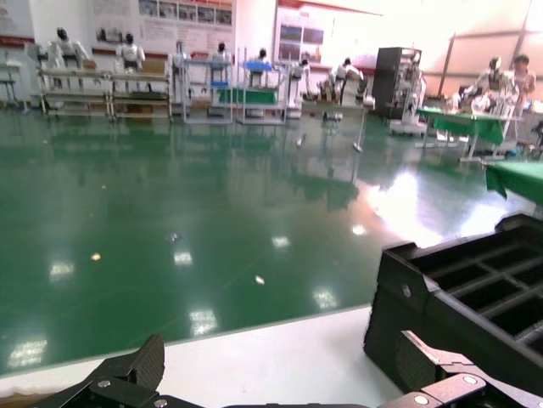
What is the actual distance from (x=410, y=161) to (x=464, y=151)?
133.8cm

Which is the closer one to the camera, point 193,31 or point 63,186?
point 63,186

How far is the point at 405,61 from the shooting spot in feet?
21.14

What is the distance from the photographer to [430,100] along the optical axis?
22.388ft

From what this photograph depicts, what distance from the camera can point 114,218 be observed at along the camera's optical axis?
7.674ft

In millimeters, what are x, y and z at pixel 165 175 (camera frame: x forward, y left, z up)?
(3240, 1014, 262)

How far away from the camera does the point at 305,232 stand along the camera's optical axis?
2.36 metres

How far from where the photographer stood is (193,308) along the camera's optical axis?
1556 millimetres

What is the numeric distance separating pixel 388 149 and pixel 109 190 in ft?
13.09

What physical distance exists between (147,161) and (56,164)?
86.0cm

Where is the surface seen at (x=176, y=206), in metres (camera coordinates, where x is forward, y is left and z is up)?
(2.587, 0.723, -0.034)

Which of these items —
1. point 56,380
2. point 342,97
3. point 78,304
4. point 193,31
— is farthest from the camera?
point 193,31

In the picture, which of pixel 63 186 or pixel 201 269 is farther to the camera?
pixel 63 186

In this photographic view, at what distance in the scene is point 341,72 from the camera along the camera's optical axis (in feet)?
16.69

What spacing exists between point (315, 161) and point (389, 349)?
12.266 ft

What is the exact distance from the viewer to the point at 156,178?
10.318 ft

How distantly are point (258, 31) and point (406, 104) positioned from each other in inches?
130.79

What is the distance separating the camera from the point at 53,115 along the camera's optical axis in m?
5.54

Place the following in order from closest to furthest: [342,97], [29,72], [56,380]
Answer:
[56,380]
[342,97]
[29,72]

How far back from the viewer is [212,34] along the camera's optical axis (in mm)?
6615

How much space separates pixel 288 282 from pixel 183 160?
2381 mm

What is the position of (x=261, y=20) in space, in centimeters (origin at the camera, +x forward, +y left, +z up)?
(676.8, 15.3, 371.0)

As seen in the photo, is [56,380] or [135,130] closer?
[56,380]
